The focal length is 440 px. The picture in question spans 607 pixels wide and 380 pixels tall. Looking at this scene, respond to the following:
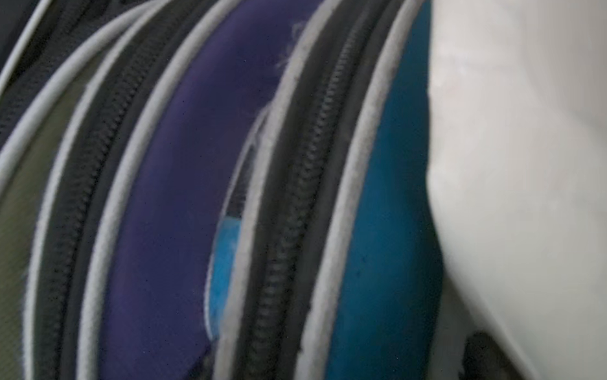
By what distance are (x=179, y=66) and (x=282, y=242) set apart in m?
0.046

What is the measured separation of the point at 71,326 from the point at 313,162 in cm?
6.0

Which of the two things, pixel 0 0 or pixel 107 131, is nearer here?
pixel 107 131

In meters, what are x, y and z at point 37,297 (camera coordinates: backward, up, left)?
(-0.104, -0.020, 0.055)

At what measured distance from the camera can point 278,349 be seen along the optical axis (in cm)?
8.3

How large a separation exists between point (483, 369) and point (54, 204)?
0.095 meters

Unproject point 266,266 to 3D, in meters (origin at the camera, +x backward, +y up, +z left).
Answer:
(-0.085, -0.012, 0.006)

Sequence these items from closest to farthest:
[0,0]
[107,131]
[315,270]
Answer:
[315,270] < [107,131] < [0,0]

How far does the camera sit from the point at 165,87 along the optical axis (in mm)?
100

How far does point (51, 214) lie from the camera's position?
0.104m

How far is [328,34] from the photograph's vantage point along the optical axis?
8.8 centimetres

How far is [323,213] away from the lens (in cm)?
8.3

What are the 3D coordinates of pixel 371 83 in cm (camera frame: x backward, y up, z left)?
(-8.3, 1.9, -1.4)

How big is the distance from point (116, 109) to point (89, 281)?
0.034 meters

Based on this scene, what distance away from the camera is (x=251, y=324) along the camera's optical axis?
8.4cm

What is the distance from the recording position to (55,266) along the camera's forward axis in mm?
103

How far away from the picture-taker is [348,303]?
8.3 centimetres

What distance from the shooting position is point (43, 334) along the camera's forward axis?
103 millimetres

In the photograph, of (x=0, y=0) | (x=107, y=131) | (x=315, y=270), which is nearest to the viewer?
(x=315, y=270)

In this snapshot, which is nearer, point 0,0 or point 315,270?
point 315,270
